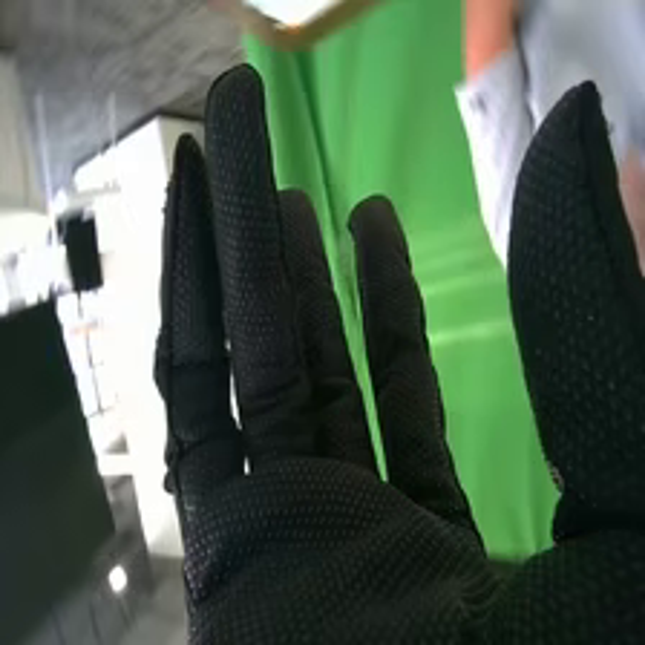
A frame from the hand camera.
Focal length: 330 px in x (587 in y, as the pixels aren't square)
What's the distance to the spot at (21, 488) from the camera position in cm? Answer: Roughly 67.5 cm.
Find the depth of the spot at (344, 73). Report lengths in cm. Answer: It's about 124.6 cm away.
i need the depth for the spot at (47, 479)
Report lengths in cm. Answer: Maybe 71.4 cm.
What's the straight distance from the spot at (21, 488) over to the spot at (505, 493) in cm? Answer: About 136.7 cm.
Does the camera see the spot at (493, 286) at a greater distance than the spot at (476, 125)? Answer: Yep.
